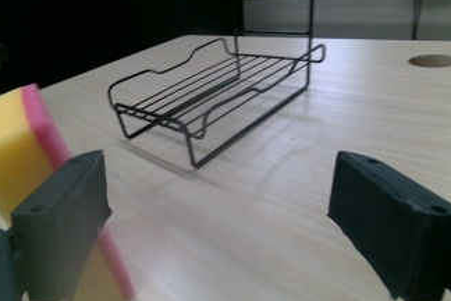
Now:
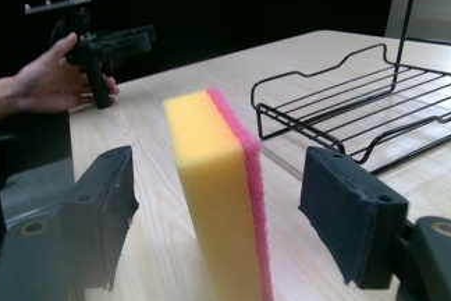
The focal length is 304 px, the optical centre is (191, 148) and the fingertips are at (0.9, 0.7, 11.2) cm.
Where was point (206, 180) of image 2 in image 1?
out of view
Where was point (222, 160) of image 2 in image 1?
[8, 145]
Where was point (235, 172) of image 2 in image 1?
[30, 154]
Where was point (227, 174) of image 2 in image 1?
[21, 158]
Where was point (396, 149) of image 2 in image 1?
[239, 123]
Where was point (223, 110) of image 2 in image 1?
[27, 101]
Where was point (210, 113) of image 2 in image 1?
[14, 106]
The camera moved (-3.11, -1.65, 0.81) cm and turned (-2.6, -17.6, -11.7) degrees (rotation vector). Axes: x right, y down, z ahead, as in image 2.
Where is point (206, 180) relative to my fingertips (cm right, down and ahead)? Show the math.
In image 1: out of view, so can't triangulate
Depth: about 8.9 cm
Right of the camera = (x - centre x) * depth / focal length = (206 - 191) * 8.9 / 304 = 0.4 cm
Down from the camera = (y - centre y) * depth / focal length = (180 - 148) * 8.9 / 304 = 0.9 cm
From the fingertips = (right, down, depth) - fingertips = (0.4, 0.9, 8.9) - (0.9, 0.7, 11.2) = (-0.5, 0.2, -2.3) cm
Between the fingers? yes
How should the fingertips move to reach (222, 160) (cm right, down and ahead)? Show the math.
In image 1: (8, 145)
Lens distortion: small
Corrected for the turn = (8, 145) rotated by (2.6, 17.6, 11.7) degrees = (122, 108)
Disparity in x = 122 - 222 = -100 px
Pixels from centre = 122 - 191 = -69 px
Depth = (focal length * move right - pixels from centre * move ahead) / disparity = (304 * (-3.11) - (-69) * 0.81) / (-100) = (-945.44 - (-55.89)) / (-100) = -889.55 / (-100) = 8.9 cm
Right of the camera = (x - centre x) * depth / focal length = (222 - 191) * 8.9 / 304 = 0.9 cm
Down from the camera = (y - centre y) * depth / focal length = (160 - 148) * 8.9 / 304 = 0.4 cm
From the fingertips = (right, down, depth) - fingertips = (0.9, 0.4, 8.9) - (0.9, 0.7, 11.2) = (0.0, -0.3, -2.3) cm
Between the fingers? maybe
